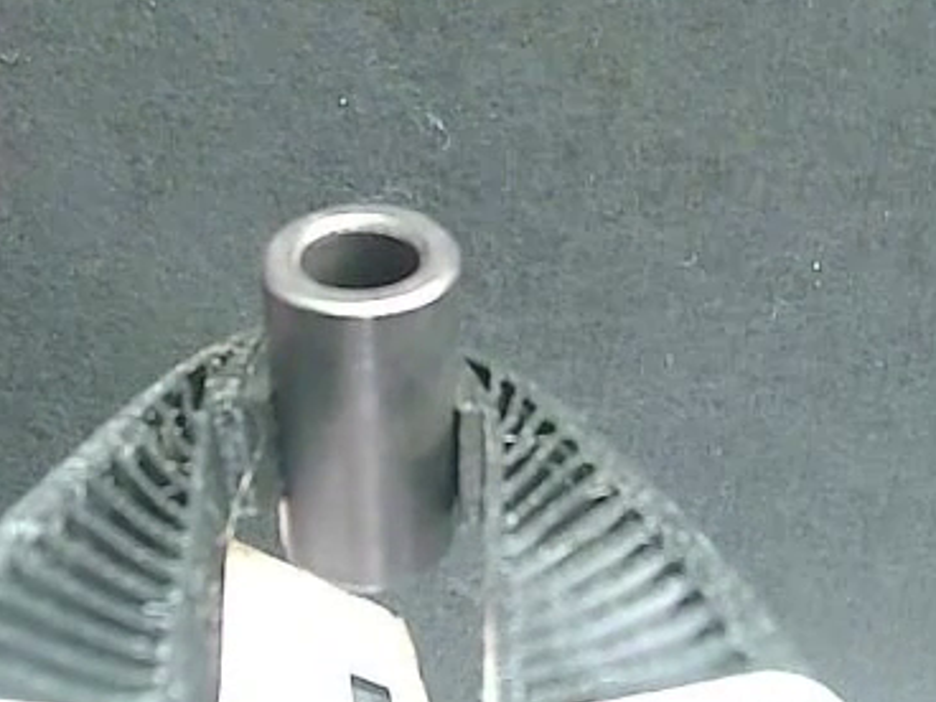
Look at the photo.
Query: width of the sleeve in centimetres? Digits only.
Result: 1.9
